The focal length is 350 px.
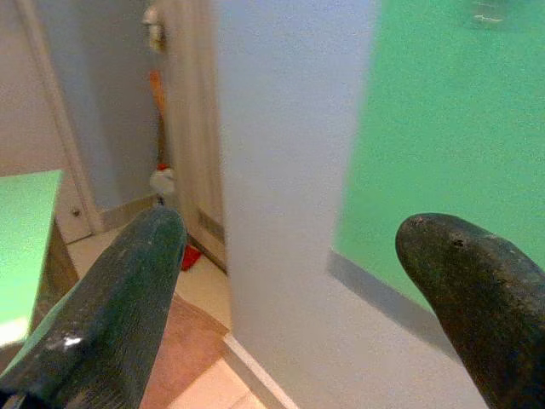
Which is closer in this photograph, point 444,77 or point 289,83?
point 444,77

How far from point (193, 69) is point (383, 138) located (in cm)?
58.6

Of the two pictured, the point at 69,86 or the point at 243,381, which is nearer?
the point at 243,381

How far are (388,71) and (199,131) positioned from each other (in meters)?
0.61

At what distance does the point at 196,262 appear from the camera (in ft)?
3.64

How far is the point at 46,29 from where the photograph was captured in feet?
3.08

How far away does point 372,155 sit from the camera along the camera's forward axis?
1.235ft

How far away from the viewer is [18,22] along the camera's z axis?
0.91 metres

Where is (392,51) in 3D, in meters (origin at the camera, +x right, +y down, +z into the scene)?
(0.113, -0.142, 0.322)

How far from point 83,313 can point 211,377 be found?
35.89 inches

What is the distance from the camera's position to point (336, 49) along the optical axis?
342 millimetres

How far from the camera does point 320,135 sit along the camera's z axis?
395 mm

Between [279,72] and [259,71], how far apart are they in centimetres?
3.4

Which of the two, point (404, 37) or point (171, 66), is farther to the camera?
point (171, 66)

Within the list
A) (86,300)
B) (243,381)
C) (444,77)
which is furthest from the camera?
(243,381)

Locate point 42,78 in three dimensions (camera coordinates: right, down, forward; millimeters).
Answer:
(-661, -353, 978)

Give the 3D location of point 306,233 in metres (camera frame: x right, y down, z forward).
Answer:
(0.047, 0.045, 0.478)

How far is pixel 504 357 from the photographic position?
65 millimetres

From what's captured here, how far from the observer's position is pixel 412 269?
9.4 centimetres

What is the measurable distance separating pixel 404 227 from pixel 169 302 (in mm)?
68

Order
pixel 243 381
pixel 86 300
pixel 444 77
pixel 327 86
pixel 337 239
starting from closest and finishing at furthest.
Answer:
pixel 86 300
pixel 444 77
pixel 327 86
pixel 337 239
pixel 243 381

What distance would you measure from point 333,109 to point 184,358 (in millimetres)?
777

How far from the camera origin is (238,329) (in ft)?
2.59
